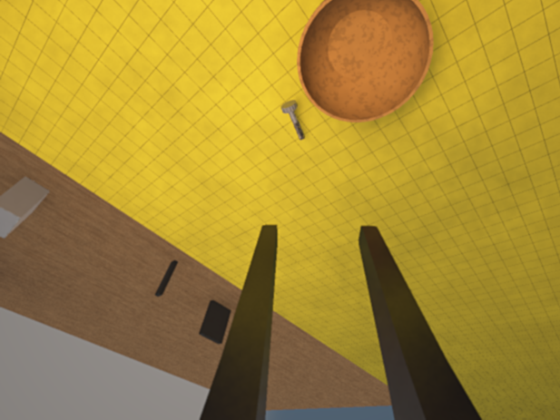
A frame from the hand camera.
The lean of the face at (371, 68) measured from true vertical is 89 deg.
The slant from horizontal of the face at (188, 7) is 0 deg.
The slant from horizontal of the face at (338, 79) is 41 deg.
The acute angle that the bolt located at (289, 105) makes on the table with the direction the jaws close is 69 deg.
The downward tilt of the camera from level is 44 deg.
